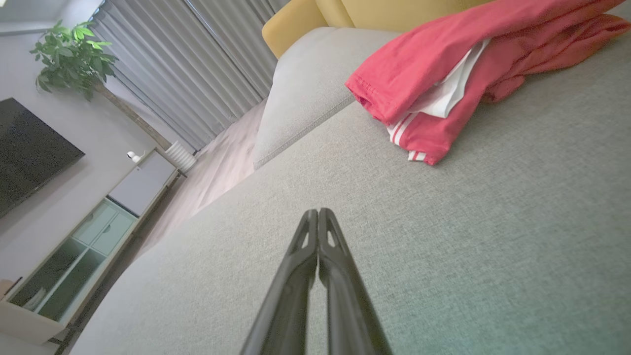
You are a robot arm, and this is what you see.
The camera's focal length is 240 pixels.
distance camera the garment seen at <443, 74>
A) 11.3 centimetres
B) 19.6 centimetres
C) 6.5 centimetres
Answer:
B)
Distance from the low cabinet seen at <94, 231> to point <522, 156>?
A) 252.2 centimetres
B) 153.9 centimetres
Answer:
A)
Depth to the plant seen at <73, 54>, please.
A) 65.3 centimetres
B) 151.0 centimetres
C) 229.7 centimetres
D) 99.3 centimetres
Answer:
C)
